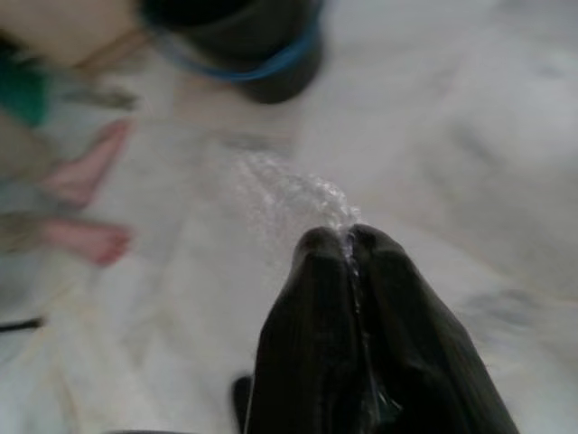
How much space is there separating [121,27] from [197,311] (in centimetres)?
64.9

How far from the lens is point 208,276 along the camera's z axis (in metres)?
0.797

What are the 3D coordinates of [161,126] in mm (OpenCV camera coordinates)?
(-302, -209, 889)

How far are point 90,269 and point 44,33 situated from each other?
1.739ft

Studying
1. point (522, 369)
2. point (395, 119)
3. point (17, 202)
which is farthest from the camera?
point (17, 202)

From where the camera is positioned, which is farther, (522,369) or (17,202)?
(17,202)

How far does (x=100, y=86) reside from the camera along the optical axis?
3.171ft

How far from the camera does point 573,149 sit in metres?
0.710

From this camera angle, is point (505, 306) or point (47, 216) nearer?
point (505, 306)

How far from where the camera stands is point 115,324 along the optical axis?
83.6 cm

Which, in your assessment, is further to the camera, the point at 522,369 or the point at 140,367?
the point at 140,367

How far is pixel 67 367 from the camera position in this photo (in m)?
0.850

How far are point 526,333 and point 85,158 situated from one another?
961 mm

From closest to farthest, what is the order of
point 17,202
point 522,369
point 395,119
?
point 522,369, point 395,119, point 17,202

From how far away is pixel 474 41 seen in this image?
811 millimetres

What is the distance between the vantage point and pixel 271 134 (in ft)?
2.697

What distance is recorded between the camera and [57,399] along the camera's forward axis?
2.763 feet

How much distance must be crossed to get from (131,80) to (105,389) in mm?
737

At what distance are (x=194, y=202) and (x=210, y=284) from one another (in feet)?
0.610

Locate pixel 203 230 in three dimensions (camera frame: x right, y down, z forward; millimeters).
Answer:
(-183, 39, 817)

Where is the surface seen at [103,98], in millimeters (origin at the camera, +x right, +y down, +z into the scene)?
(-475, -298, 958)

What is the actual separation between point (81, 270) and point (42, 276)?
0.119m

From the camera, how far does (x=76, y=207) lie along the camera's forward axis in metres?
0.897
